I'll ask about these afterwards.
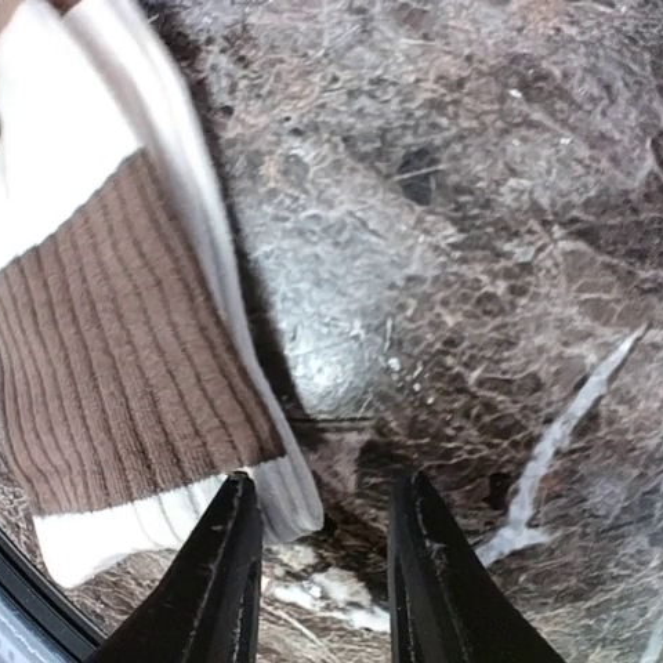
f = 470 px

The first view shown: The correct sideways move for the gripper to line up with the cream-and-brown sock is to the left.
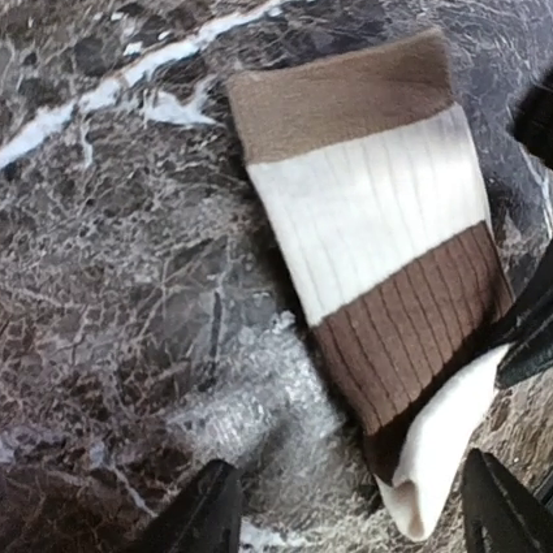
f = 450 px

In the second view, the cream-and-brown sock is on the right.
